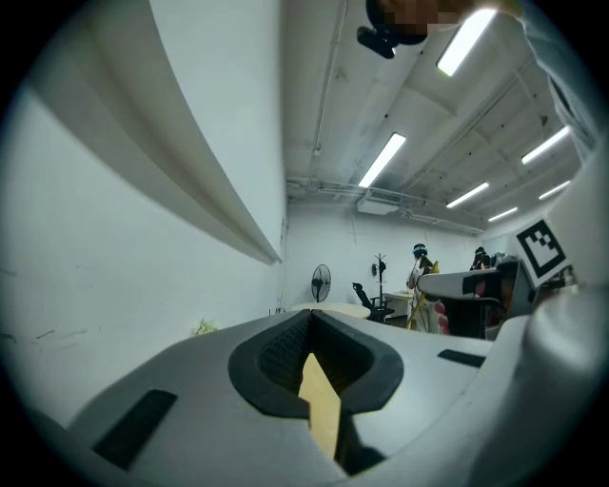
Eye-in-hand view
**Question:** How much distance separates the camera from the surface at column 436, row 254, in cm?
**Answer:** 375.7 cm

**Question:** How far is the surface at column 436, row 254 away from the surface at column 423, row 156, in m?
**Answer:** 3.295 m

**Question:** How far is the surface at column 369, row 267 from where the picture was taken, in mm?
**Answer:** 3433 mm

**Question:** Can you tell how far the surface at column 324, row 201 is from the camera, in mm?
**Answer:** 3788 mm

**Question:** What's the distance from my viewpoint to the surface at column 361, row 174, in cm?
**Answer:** 284.3 cm

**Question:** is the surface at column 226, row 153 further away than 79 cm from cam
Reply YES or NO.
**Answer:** NO

